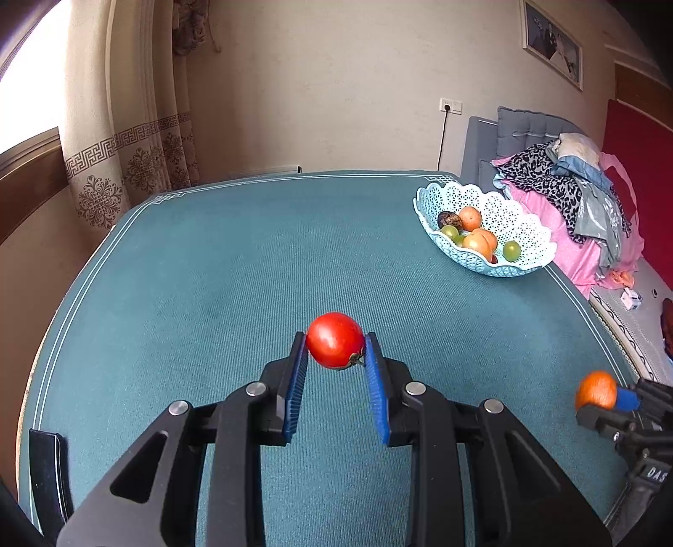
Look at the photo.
Estimate depth: the tomato near (335, 340). In cm, please.
Answer:
11.2 centimeters
Estimate depth: the basket near (521, 219). In cm, please.
Answer:
33.3 centimeters
Estimate depth: the table near (210, 274). In cm, please.
Answer:
28.7 centimeters
Estimate depth: the patterned curtain near (138, 156). In cm, please.
Answer:
53.3 centimeters
Estimate depth: the spot at pixel (126, 318). In cm, please.
Answer:
22.4 centimeters
Estimate depth: the spot at pixel (328, 229). In cm, please.
Answer:
36.6 centimeters
does the spot at pixel (493, 389) sit closer to the lens than the spot at pixel (292, 422) does
True or false?
Answer:
false
